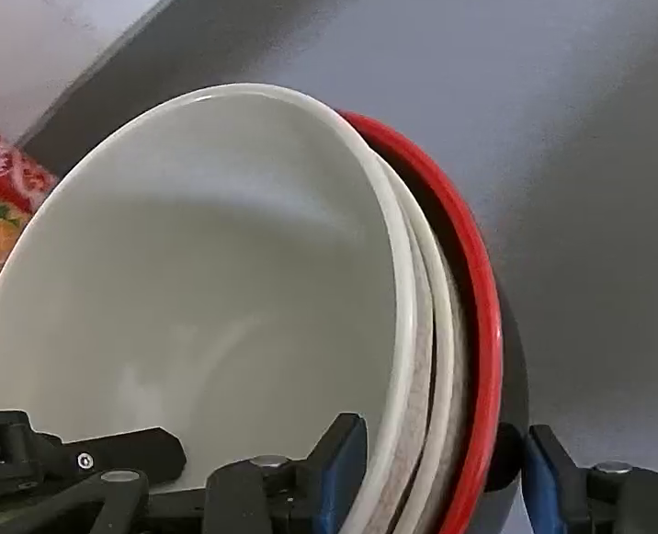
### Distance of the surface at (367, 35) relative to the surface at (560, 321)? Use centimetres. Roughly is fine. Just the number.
24

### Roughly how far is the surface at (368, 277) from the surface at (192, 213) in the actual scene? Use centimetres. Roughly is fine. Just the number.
6

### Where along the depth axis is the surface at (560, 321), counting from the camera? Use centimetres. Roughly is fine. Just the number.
24

